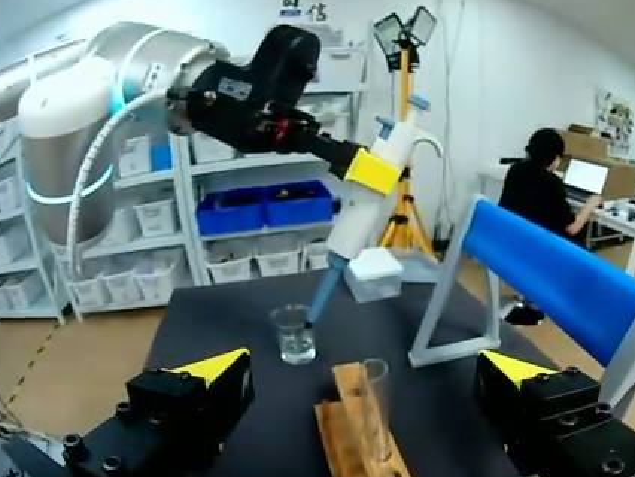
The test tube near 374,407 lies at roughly twenty centimetres from the camera.
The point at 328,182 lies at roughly two hundred forty-six centimetres from the camera.
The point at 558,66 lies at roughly two hundred thirty-five centimetres from the camera.
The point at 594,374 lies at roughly one hundred three centimetres from the camera.
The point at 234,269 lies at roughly two hundred one centimetres from the camera.
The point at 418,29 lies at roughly one hundred forty-two centimetres from the camera.
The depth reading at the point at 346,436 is thirty-three centimetres.
